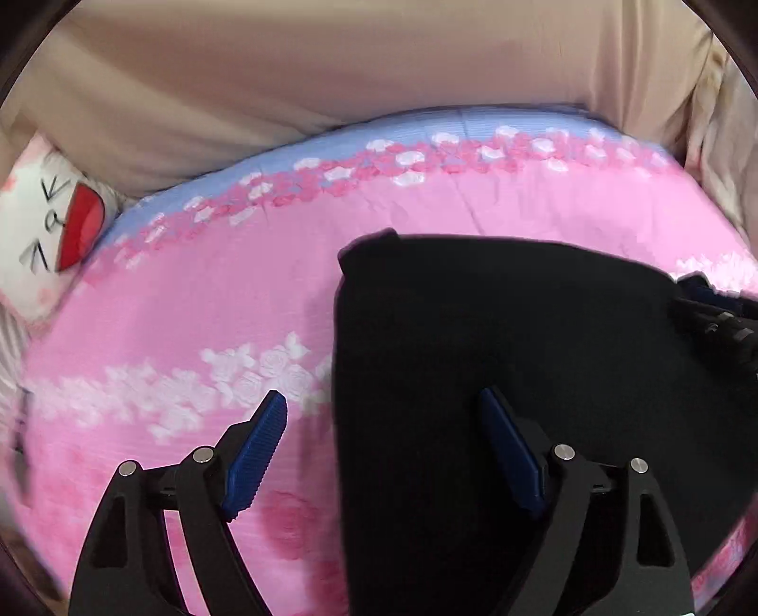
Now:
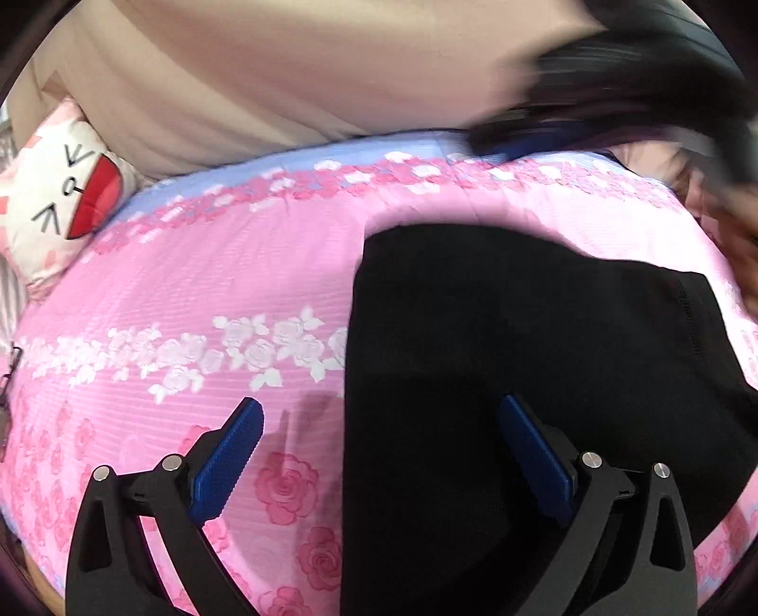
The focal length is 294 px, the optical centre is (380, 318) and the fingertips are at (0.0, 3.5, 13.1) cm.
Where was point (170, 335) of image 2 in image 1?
[163, 371]
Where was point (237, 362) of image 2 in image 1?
[228, 398]
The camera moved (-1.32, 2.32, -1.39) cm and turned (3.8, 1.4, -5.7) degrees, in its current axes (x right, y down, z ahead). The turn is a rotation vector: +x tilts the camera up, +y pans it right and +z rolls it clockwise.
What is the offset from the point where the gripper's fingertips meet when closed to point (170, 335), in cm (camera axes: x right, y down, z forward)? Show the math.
In image 1: (163, 371)
Lens distortion: too large to triangulate
Estimated depth: about 19.0 cm
Right of the camera: about -16.6 cm
Down from the camera: about 1.4 cm
Offset = (right, down, depth) - fingertips = (-16.6, 1.4, 19.0) - (0.0, 3.5, 13.1) = (-16.6, -2.1, 5.9) cm
Between the fingers? no
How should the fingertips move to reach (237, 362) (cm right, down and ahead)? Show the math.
In image 1: (228, 398)
Lens distortion: too large to triangulate
Estimated depth: about 17.1 cm
Right of the camera: about -9.1 cm
Down from the camera: about 2.8 cm
Offset = (right, down, depth) - fingertips = (-9.1, 2.8, 17.1) - (0.0, 3.5, 13.1) = (-9.1, -0.7, 4.0) cm
Between the fingers? no
